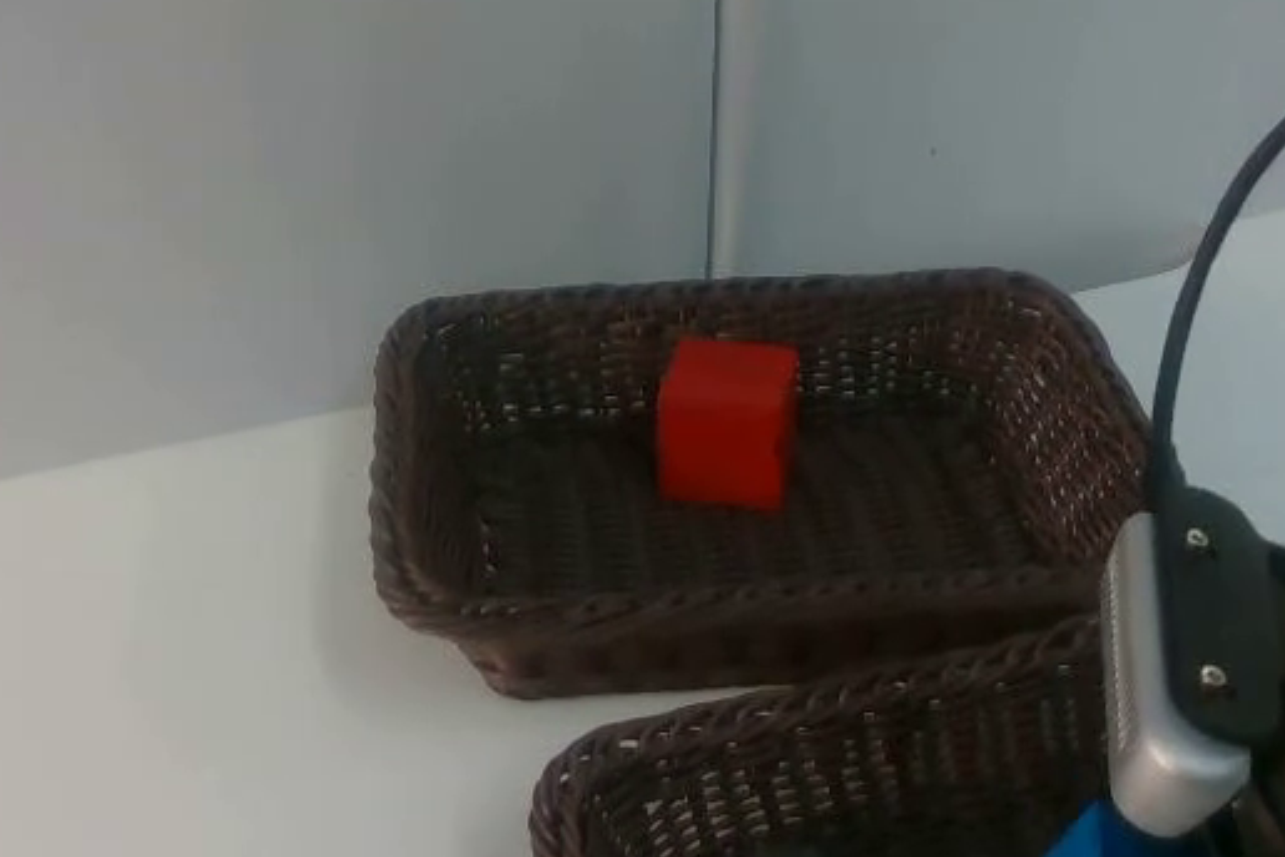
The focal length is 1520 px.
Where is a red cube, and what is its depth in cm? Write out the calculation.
Pixel: (725, 399)
Endpoints: (719, 503), (731, 342)
Span in the image = sqrt((731 - 719)**2 + (503 - 342)**2) = 161 px
True span ~ 6.5 cm
Distance = focal length * true span / span in the image = 1520 * 6.5 / 161 = 61.4 cm
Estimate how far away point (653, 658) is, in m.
0.539
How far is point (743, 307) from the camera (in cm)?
64.1
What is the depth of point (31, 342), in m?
0.607
